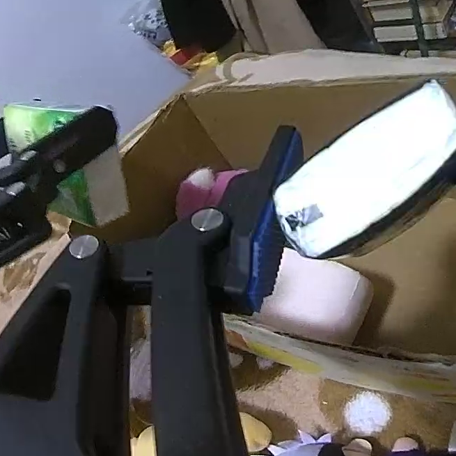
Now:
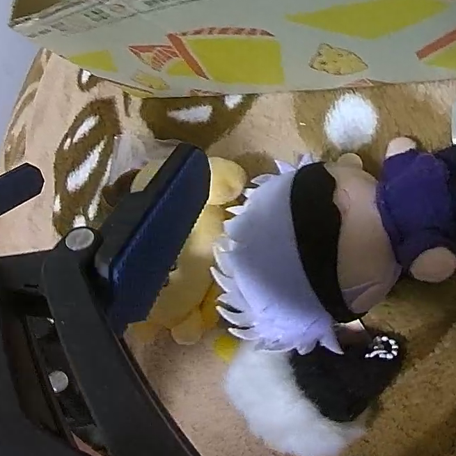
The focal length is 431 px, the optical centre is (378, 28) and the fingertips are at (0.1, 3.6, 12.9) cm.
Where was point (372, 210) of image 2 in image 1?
out of view
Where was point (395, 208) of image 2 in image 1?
out of view
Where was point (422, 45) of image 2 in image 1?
[440, 393]
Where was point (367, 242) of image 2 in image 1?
out of view
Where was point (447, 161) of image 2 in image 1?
out of view
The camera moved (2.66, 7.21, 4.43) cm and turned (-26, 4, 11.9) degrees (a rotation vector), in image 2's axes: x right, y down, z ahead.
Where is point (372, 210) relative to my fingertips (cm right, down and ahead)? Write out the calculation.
Match in image 1: out of view, so can't triangulate
Depth ~ 13.5 cm
Right of the camera ~ -0.2 cm
Down from the camera ~ 6.1 cm
From the fingertips = (right, down, depth) - fingertips = (-0.2, 6.1, 13.5) - (0.1, 3.6, 12.9) = (-0.3, 2.5, 0.6) cm
Between the fingers? no
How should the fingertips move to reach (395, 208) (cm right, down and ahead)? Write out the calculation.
Match in image 1: out of view, so can't triangulate
Depth ~ 13.3 cm
Right of the camera ~ 0.6 cm
Down from the camera ~ 5.9 cm
From the fingertips = (right, down, depth) - fingertips = (0.6, 5.9, 13.3) - (0.1, 3.6, 12.9) = (0.5, 2.3, 0.4) cm
Between the fingers? no
